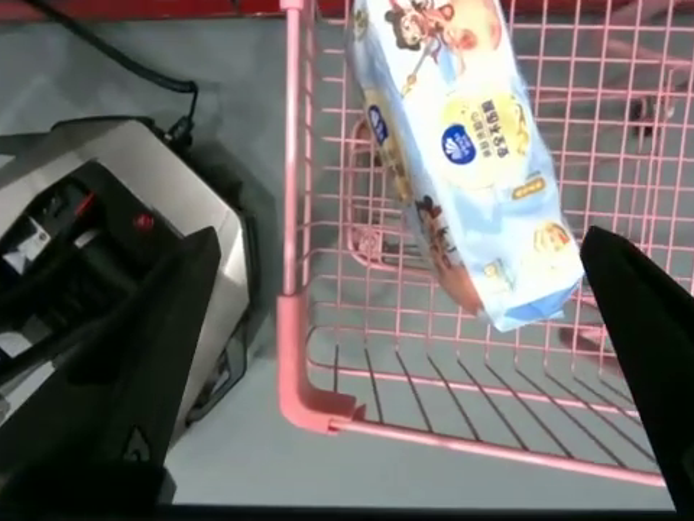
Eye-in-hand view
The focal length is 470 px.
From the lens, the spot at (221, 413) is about 1069 millimeters away.
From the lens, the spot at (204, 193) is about 801 millimeters away.
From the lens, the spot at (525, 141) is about 290 millimeters away.
